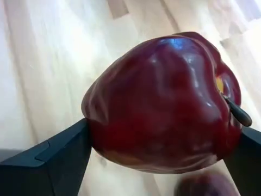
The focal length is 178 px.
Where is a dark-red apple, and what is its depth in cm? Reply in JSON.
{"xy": [159, 103], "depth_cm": 7.1}
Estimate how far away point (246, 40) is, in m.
0.220
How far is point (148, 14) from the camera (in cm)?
24.4
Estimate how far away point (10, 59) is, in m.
0.247
